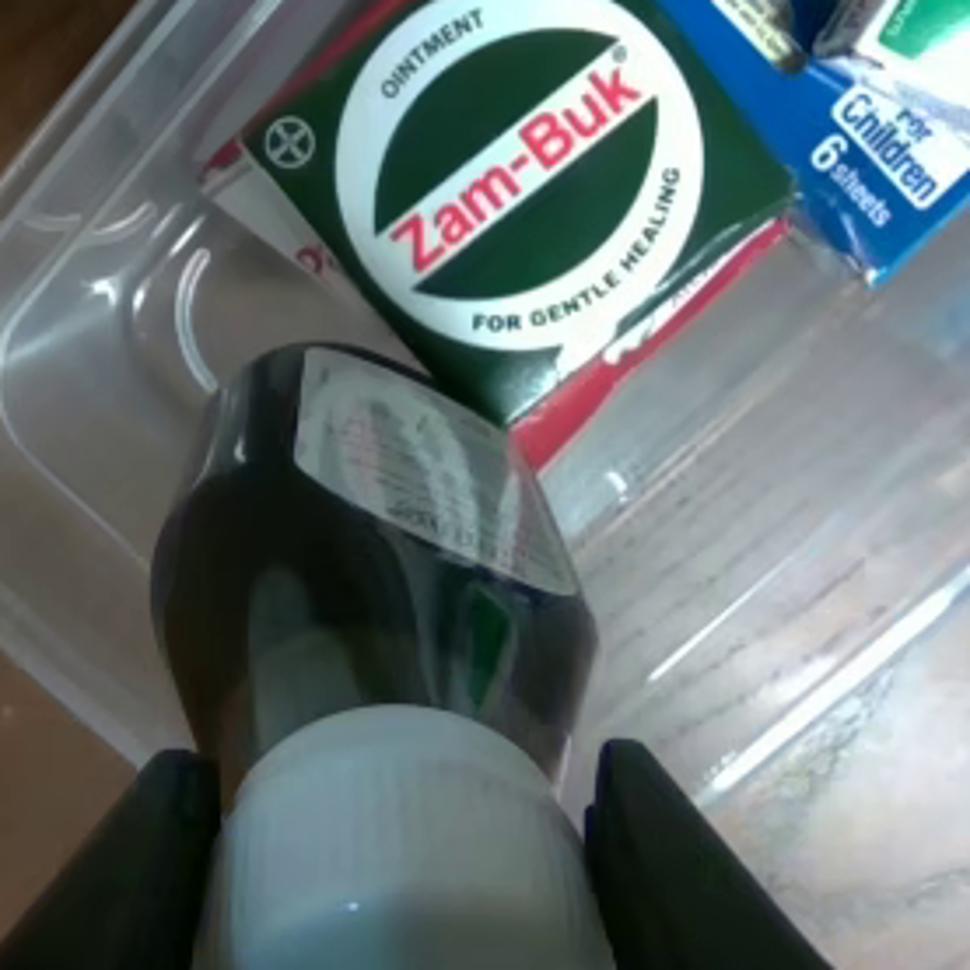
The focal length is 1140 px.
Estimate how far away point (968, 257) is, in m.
0.237
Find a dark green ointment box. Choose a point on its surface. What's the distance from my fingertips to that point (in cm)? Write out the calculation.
Where the fingertips would meet: at (359, 808), depth ≈ 9.5 cm
Dark green ointment box: at (520, 162), depth ≈ 17.2 cm
Forward = object depth − fingertip depth = 17.2 − 9.5 = 7.7 cm
Right of the fingertips ≈ 2.4 cm
Down from the fingertips ≈ -7.0 cm
Distance = √(forward² + right² + down²) = √(7.7² + 2.4² + (-7.0)²) = 10.7 cm
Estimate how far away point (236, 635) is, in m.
0.108
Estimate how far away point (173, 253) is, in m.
0.248
